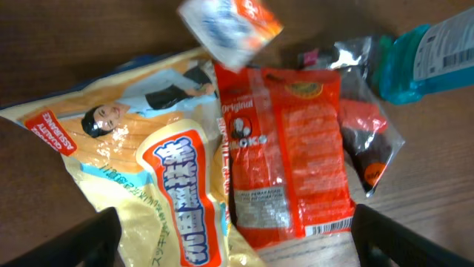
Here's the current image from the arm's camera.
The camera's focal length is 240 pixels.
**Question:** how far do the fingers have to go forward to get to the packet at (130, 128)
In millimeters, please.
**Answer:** 59

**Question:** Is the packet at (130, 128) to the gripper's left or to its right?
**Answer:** left

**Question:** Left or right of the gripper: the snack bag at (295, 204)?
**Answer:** right

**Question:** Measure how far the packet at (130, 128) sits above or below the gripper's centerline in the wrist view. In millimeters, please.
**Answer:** up by 12

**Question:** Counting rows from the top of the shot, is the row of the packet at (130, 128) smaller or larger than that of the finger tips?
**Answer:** smaller

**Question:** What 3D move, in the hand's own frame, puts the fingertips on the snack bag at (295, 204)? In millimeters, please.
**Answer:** right by 43, down by 52, forward by 66

